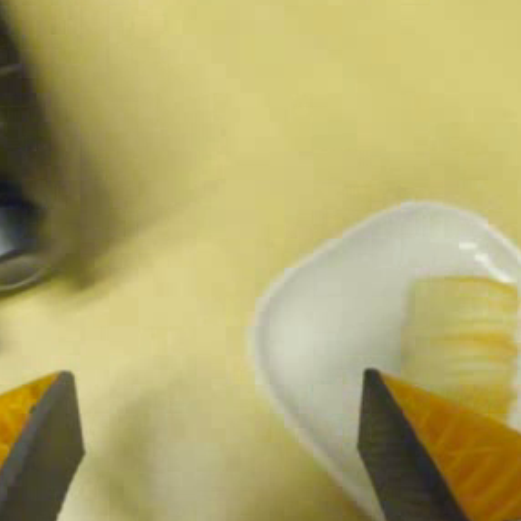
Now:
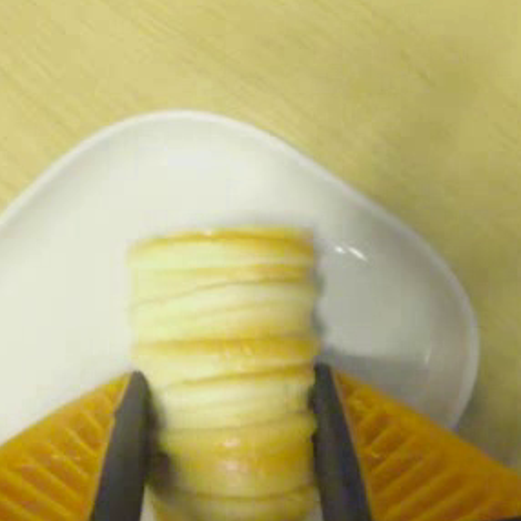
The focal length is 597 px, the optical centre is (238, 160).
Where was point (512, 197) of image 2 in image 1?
out of view
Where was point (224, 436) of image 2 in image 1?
[478, 390]
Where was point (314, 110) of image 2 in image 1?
[512, 222]
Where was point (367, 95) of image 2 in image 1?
out of view
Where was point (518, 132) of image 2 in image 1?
out of view
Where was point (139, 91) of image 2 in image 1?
[408, 185]
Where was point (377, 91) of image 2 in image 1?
out of view
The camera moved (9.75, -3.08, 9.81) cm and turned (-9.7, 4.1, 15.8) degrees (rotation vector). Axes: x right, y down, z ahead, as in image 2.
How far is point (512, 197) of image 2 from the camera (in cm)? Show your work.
Match in image 1: out of view, so can't triangulate
Depth by eye ≈ 19.1 cm
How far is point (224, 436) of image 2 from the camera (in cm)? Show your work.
Match in image 1: (478, 390)
Lens distortion: too large to triangulate
Depth by eye ≈ 12.3 cm
